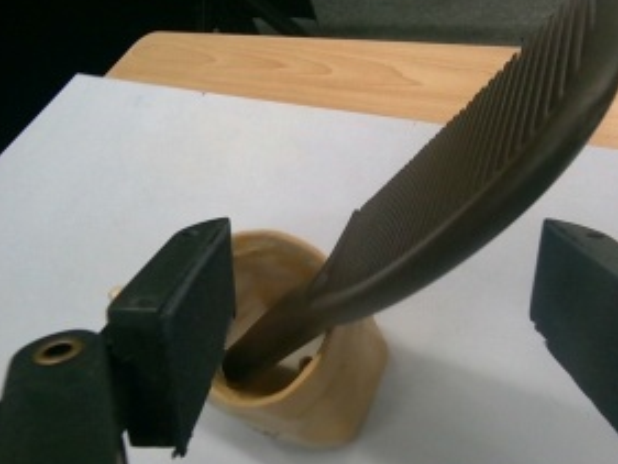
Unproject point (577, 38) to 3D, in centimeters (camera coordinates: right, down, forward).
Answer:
(4.6, -3.3, 7.8)

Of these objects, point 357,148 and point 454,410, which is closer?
point 454,410

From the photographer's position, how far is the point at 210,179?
35.0 centimetres

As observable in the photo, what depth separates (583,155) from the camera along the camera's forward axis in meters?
0.244

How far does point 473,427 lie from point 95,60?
1.224 metres

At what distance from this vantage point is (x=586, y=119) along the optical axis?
0.067 metres

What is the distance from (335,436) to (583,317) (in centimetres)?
13.5

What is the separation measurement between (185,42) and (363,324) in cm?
44.4

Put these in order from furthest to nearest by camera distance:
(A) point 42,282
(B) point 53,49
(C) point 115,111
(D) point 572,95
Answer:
(B) point 53,49, (C) point 115,111, (A) point 42,282, (D) point 572,95

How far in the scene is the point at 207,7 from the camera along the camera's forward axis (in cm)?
141.4

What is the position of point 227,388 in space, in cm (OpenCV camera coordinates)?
(-2.9, 5.6, 17.2)

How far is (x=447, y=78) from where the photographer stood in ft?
1.128

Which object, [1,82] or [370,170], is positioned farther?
[1,82]

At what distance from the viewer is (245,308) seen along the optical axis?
22.8 centimetres

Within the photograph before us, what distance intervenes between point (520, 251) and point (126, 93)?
394 millimetres

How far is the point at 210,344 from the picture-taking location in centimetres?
8.9

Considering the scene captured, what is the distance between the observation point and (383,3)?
59.86 inches
